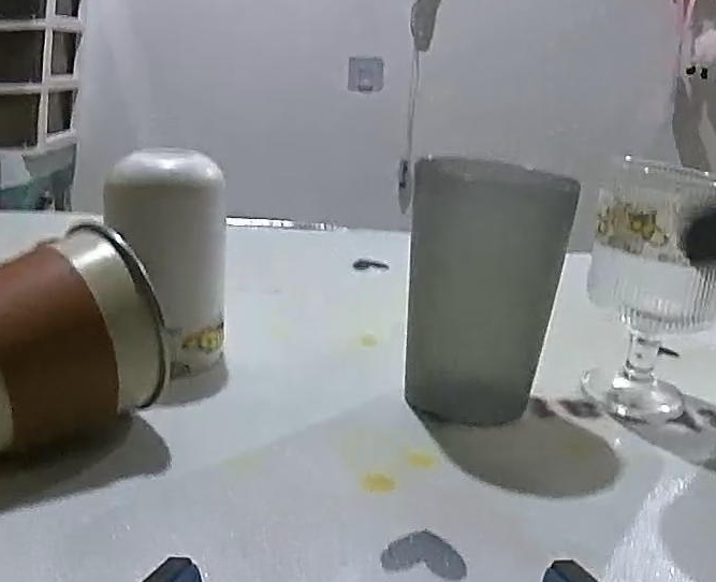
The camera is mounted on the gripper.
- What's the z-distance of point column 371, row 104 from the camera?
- Point column 371, row 104 sits about 127.0 cm away.
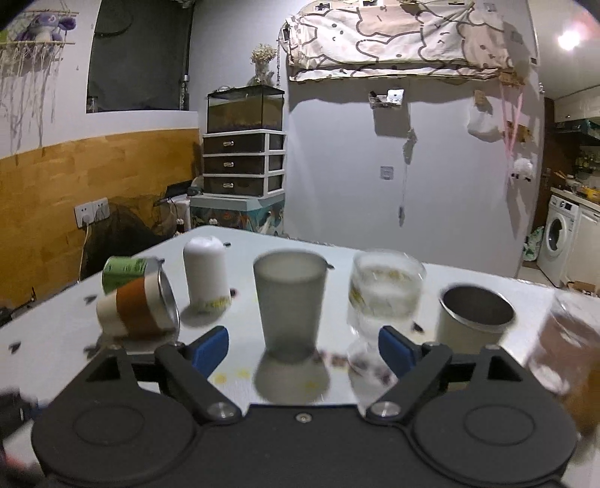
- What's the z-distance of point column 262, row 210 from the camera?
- Point column 262, row 210 sits about 114.0 cm away.
